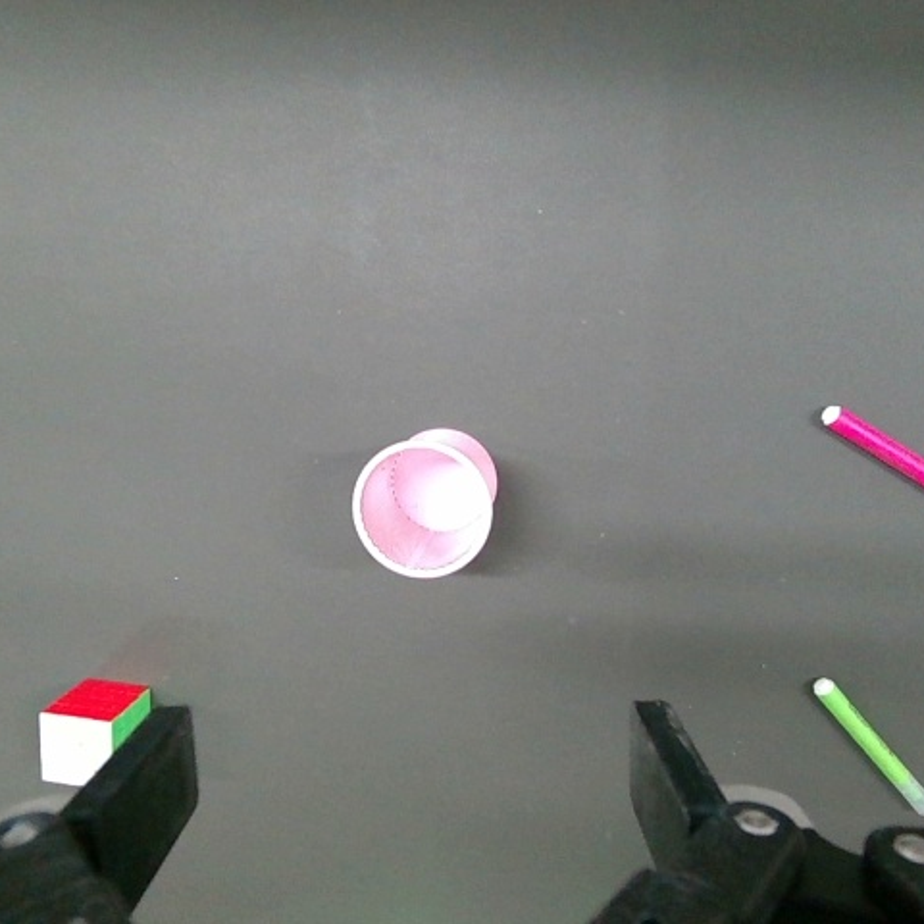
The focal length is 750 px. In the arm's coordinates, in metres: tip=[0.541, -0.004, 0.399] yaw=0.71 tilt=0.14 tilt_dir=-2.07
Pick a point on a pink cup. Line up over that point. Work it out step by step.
Pink cup: at (424, 495)
Going straight down, the gripper lands at: (519, 478)
Gap right in the image: about -0.073 m
Gap up in the image: about -0.013 m
Image right, in the arm's axes = (cos(yaw), sin(yaw)) = (cos(0.71), sin(0.71)) = (0.758, 0.652)
Image up, in the arm's axes = (-sin(yaw), cos(yaw)) = (-0.652, 0.758)
Move = gap right * image right + gap up * image up = -0.073 * (0.758, 0.652) + (-0.013) * (-0.652, 0.758) = (-0.047, -0.057) m
Goal = tip + move = (0.541, -0.004) + (-0.047, -0.057) = (0.494, -0.061) m
Length of the move = sqrt((-0.047)^2 + (-0.057)^2) = 0.074 m
Already lined up (within 0.02 m)? 0.074 >= 0.02, so no
